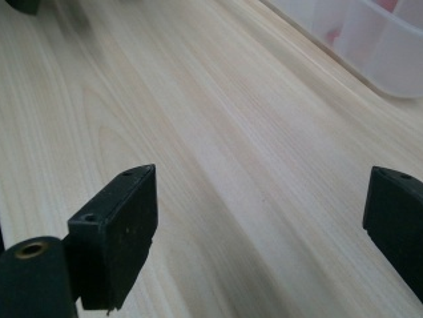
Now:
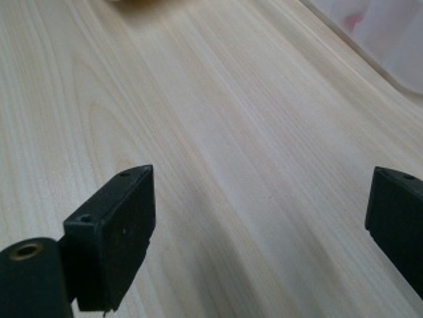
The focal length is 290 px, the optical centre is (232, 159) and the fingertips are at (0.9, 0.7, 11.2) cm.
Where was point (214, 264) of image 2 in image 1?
[215, 263]
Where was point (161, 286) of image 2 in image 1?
[167, 285]
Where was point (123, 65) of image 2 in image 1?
[127, 90]
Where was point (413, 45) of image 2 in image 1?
[385, 55]
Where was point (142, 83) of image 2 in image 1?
[144, 105]
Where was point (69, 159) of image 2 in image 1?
[83, 176]
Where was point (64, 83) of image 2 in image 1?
[76, 110]
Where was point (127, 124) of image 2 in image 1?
[132, 143]
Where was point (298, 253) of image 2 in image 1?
[292, 250]
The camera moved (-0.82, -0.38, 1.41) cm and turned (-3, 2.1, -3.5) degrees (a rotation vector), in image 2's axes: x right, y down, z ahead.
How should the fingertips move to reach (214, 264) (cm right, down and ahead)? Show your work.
In image 1: (215, 263)
Lens distortion: small
Corrected for the turn = (215, 263) rotated by (3, -2.1, 3.5) degrees = (199, 245)
Shift in y = 245 - 264 = -19 px
Pixels from centre = 245 - 159 = 86 px
Depth = (focal length × move down - pixels from centre × move ahead) / shift = (290 × (-0.38) - 86 × 1.41) / (-19) = (-110.2 - 121.26) / (-19) = -231.46 / (-19) = 12.2 cm
Right of the camera = (x - centre x) × depth / focal length = (214 - 232) × 12.2 / 290 = -0.8 cm
Down from the camera = (y - centre y) × depth / focal length = (264 - 159) × 12.2 / 290 = 4.4 cm
Offset = (right, down, depth) - fingertips = (-0.8, 4.4, 12.2) - (0.9, 0.7, 11.2) = (-1.7, 3.7, 1.0) cm
Between the fingers? no
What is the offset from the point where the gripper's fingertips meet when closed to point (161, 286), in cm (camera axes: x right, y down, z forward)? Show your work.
In image 1: (167, 285)
Lens distortion: small
Corrected for the turn = (167, 285) rotated by (3, -2.1, 3.5) degrees = (150, 264)
Shift in y = 264 - 286 = -22 px
Pixels from centre = 264 - 159 = 105 px
Depth = (focal length × move down - pixels from centre × move ahead) / shift = (290 × (-0.38) - 105 × 1.41) / (-22) = (-110.2 - 148.05) / (-22) = -258.25 / (-22) = 11.7 cm
Right of the camera = (x - centre x) × depth / focal length = (161 - 232) × 11.7 / 290 = -2.9 cm
Down from the camera = (y - centre y) × depth / focal length = (286 - 159) × 11.7 / 290 = 5.1 cm
Offset = (right, down, depth) - fingertips = (-2.9, 5.1, 11.7) - (0.9, 0.7, 11.2) = (-3.8, 4.4, 0.5) cm
Between the fingers? no
